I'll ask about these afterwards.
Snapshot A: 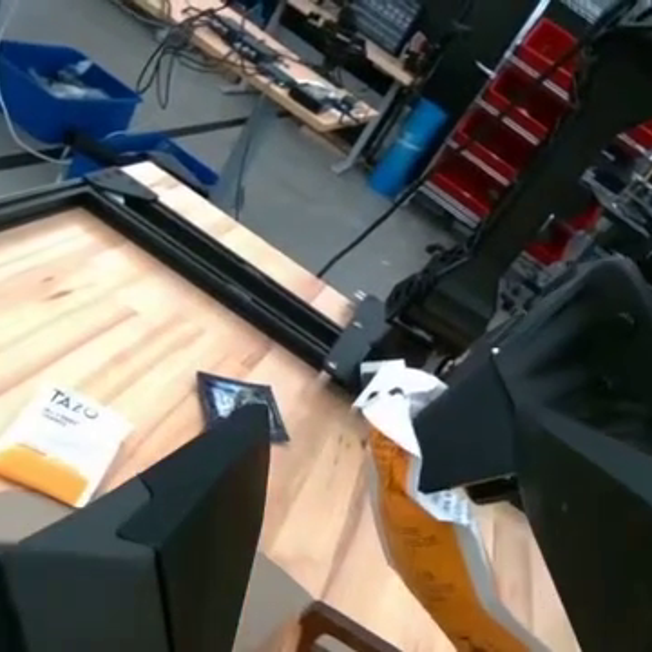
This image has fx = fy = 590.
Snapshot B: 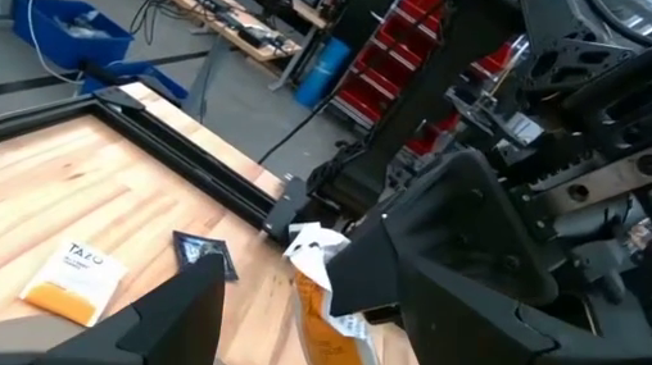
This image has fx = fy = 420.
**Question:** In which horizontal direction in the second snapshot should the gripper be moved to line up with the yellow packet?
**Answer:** left

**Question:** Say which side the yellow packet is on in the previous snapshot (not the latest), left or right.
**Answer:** left

